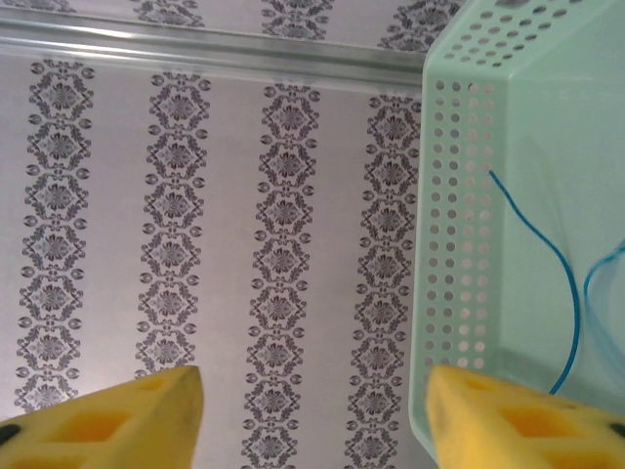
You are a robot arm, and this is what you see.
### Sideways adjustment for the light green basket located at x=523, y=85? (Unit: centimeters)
18.3 cm right

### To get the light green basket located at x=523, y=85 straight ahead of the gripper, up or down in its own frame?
up

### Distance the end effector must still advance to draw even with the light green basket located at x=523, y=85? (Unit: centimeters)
around 28.4 cm

